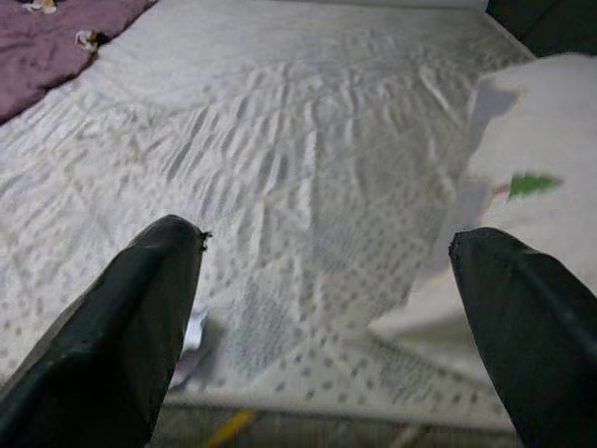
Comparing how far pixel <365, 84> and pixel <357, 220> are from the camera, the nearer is pixel <357, 220>.
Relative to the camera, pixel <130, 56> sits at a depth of 90 cm.
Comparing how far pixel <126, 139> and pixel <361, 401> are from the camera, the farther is pixel <126, 139>.
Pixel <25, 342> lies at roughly 37 cm from the camera.
